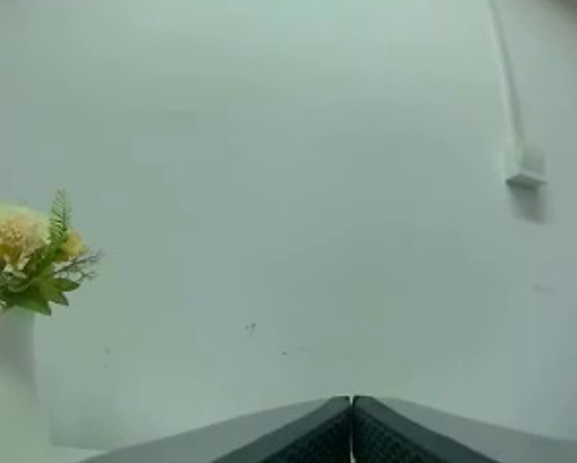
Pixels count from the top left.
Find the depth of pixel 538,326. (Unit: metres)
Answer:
~0.444 metres
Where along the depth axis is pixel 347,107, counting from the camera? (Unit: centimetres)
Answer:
~53.6 centimetres
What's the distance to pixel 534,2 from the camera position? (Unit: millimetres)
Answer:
~637 millimetres
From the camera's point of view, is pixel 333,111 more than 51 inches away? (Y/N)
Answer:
N
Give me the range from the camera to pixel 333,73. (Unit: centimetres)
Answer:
~55.2 centimetres
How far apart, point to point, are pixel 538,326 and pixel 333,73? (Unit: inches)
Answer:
~26.1 inches
